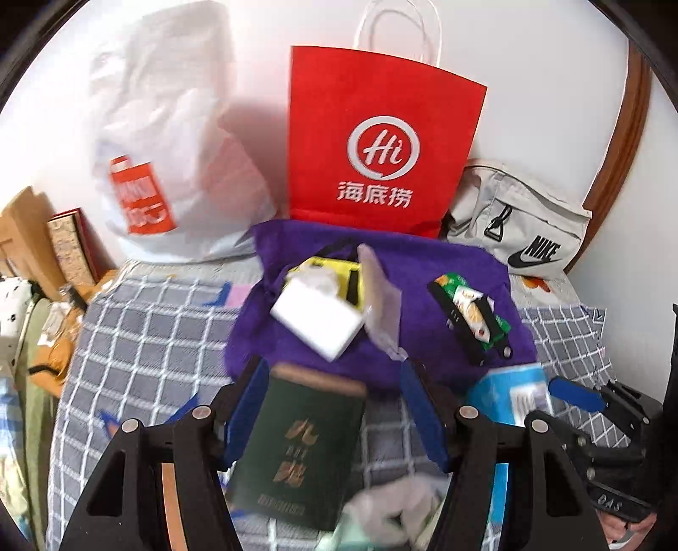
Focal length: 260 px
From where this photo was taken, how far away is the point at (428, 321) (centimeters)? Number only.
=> 30.8
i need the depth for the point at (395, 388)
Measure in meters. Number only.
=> 0.235
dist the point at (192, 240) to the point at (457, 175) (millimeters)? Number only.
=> 346
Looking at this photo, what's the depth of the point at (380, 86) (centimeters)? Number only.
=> 20.9
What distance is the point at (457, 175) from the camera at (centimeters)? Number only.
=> 29.0
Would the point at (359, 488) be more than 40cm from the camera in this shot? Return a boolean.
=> false
